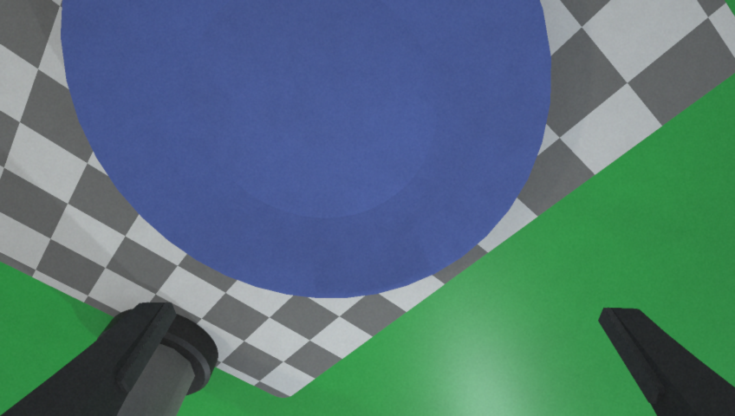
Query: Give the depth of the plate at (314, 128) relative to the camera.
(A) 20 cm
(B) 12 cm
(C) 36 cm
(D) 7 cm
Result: A
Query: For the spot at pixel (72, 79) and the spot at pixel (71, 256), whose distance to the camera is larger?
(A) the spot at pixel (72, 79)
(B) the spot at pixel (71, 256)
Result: B
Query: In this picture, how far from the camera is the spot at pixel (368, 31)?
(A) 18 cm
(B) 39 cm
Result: A
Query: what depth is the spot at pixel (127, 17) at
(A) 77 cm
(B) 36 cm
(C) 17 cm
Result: C
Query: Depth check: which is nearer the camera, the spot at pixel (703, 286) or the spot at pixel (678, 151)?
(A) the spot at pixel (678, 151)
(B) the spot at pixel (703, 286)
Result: A
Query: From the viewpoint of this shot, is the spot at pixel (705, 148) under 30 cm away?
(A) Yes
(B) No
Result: A
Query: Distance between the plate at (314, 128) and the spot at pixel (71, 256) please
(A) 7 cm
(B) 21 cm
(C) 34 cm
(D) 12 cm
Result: B
